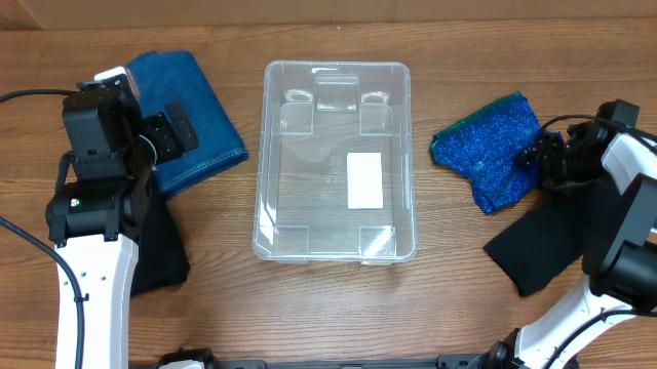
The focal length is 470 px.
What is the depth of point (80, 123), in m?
0.47
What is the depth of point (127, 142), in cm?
51.4
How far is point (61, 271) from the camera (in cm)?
43.0
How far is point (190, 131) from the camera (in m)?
0.64
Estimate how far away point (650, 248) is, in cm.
50.1
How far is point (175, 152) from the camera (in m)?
0.62
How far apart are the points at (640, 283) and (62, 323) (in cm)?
57.3
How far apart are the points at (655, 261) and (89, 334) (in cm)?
56.1
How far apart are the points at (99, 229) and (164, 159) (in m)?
0.20
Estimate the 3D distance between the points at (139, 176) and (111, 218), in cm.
6.6
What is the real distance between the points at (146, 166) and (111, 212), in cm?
11.9
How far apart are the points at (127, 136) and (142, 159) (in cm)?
4.5
